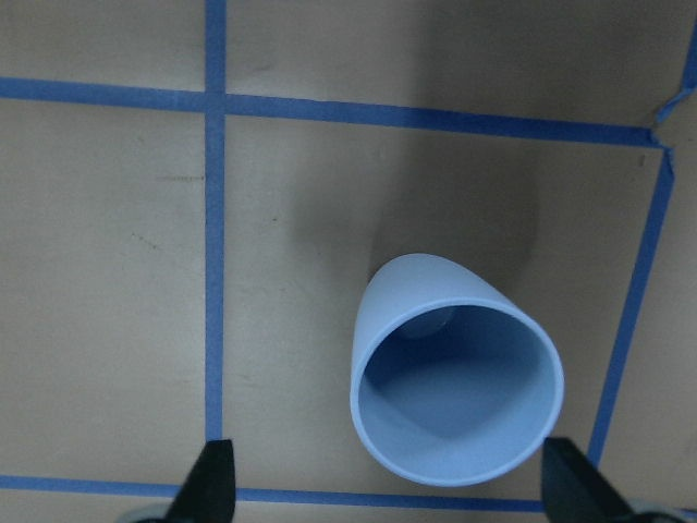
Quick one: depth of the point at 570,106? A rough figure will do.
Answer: Approx. 25 cm
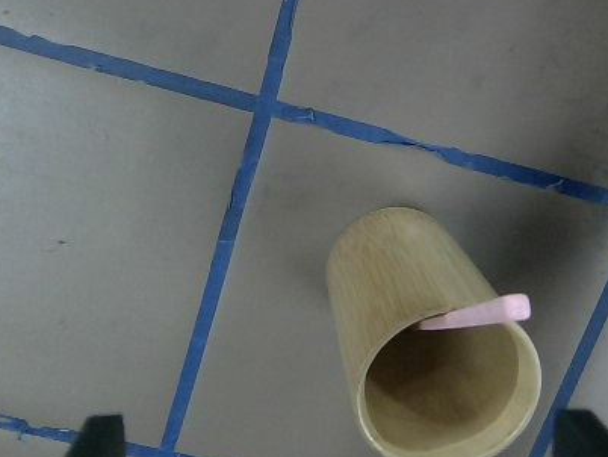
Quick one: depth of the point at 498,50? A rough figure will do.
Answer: Approx. 38 cm
